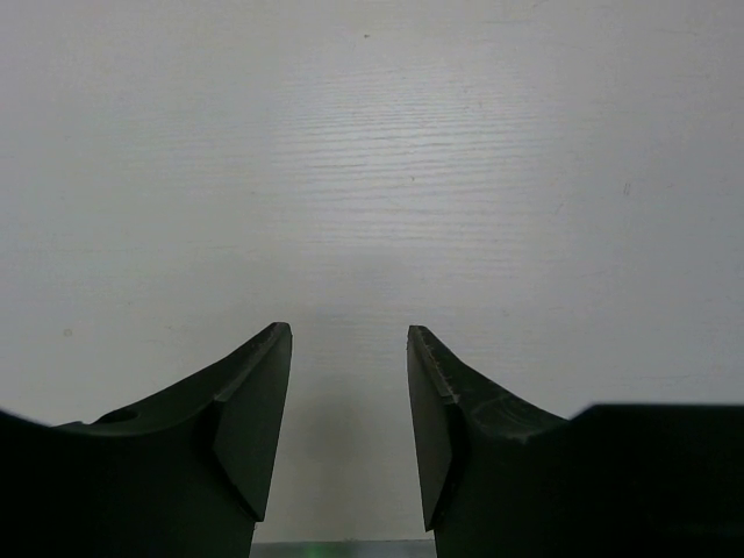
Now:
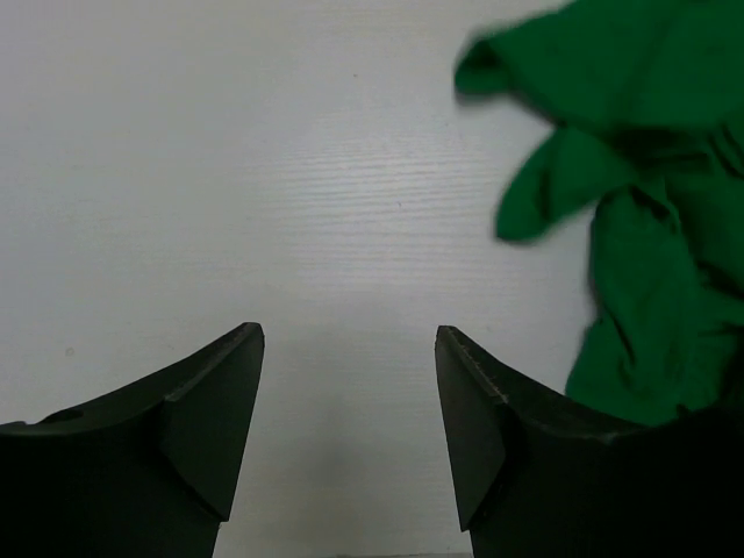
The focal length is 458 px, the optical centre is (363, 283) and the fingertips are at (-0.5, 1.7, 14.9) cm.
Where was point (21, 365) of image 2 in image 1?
[21, 346]
